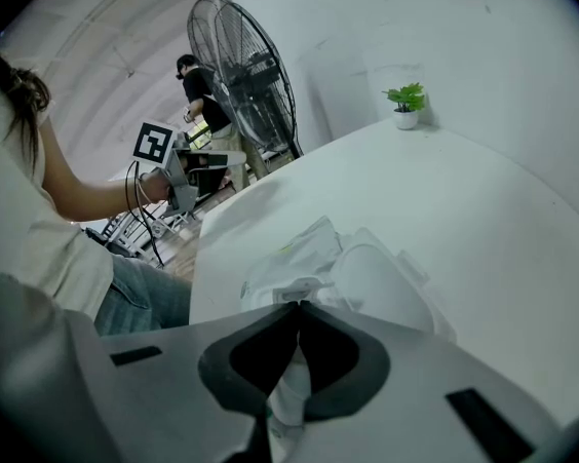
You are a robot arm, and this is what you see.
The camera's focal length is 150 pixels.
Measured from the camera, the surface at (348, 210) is 194 mm away.
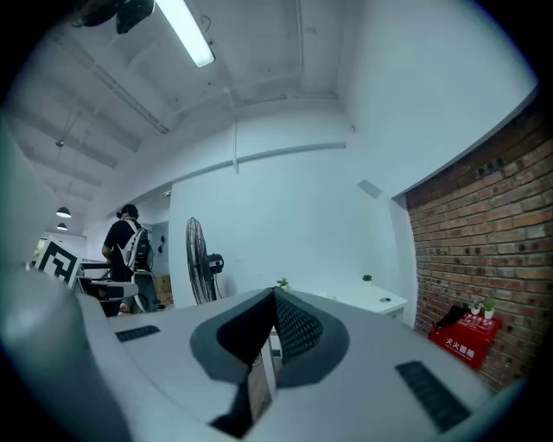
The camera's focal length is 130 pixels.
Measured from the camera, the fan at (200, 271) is 877 mm away.
